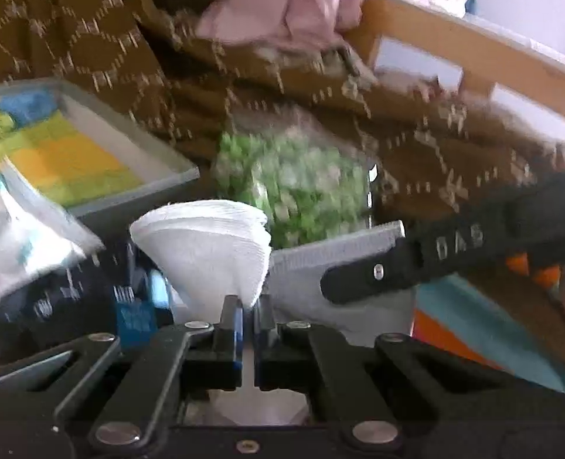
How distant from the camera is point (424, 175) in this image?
396 mm

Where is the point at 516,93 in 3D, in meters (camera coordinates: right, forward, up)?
(0.306, 0.491, 0.169)

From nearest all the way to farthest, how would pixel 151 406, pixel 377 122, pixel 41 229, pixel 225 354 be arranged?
pixel 151 406 < pixel 225 354 < pixel 41 229 < pixel 377 122

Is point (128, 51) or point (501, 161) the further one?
point (128, 51)

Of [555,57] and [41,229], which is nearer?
[41,229]

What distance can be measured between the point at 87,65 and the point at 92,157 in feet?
0.63

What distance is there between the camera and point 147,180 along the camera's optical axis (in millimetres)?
354

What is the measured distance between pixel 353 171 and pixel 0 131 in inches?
13.19

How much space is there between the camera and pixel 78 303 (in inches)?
6.60

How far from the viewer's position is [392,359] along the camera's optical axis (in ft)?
0.29

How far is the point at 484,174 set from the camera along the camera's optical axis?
0.36 metres

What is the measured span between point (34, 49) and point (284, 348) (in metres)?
0.53

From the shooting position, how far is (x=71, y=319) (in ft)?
0.53

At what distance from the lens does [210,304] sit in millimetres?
144

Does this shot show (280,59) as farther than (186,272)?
Yes

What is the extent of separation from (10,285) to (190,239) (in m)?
0.09

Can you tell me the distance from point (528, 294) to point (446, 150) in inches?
6.61

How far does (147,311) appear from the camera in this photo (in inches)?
7.03

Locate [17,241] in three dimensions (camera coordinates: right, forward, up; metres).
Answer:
(-0.120, 0.173, -0.007)

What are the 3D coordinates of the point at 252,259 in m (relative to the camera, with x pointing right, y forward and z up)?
(-0.010, 0.144, -0.010)

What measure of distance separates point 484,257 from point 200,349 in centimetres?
8.6

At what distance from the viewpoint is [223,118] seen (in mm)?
455

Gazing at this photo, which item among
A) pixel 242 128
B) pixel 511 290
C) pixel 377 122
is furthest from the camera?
pixel 377 122
